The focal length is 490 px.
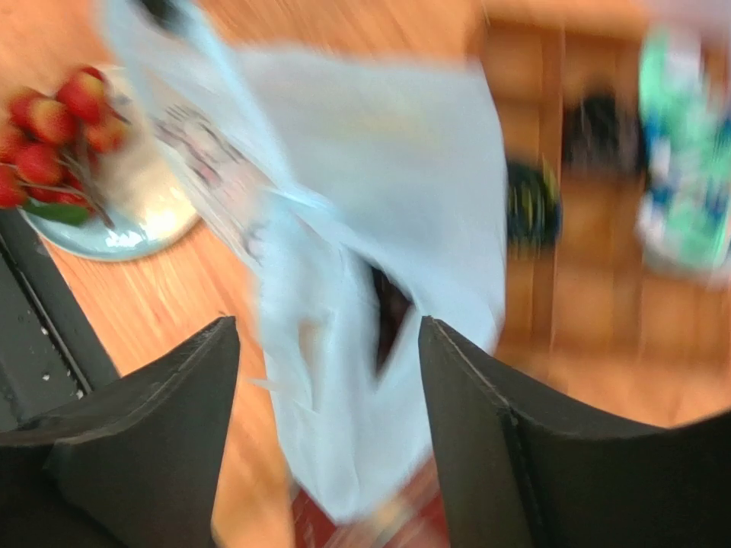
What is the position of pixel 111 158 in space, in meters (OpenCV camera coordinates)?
(-0.264, -0.120, 0.489)

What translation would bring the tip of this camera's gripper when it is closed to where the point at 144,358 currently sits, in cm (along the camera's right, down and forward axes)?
(-20.5, 6.6, 31.7)

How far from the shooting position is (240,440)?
0.465m

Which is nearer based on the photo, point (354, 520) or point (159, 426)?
point (159, 426)

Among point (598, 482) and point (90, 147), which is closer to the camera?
point (598, 482)

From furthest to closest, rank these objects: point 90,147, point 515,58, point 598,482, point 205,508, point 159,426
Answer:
point 515,58, point 90,147, point 205,508, point 159,426, point 598,482

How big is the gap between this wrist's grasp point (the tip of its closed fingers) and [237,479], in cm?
37.5

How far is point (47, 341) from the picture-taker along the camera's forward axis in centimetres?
45.6

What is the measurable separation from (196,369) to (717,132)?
21.91 inches

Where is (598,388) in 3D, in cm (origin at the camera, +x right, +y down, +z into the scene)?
(23.6, 11.7, 51.7)

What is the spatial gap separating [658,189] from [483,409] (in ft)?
1.554

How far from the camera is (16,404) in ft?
1.445

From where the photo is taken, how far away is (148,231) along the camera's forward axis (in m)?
0.481

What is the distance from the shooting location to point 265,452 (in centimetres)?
46.6

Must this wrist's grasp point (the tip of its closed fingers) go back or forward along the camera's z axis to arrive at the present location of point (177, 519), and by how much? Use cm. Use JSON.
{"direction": "back", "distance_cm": 6.0}

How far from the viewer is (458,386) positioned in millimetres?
102

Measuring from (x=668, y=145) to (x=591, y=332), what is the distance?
19.3 cm

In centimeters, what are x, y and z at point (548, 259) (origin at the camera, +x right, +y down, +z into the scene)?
(17.5, -1.4, 48.6)

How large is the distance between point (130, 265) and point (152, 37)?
295 mm

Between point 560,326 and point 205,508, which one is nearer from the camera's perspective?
point 205,508

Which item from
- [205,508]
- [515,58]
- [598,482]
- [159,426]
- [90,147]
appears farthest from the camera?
[515,58]

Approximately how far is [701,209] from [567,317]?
0.152 meters

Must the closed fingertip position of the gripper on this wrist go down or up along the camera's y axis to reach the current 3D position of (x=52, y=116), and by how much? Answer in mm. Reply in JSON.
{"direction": "up", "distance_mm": 154}

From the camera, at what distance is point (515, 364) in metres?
0.479

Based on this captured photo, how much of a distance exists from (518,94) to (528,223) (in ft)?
0.567

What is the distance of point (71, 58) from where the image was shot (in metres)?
0.509

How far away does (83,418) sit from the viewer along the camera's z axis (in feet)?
0.237
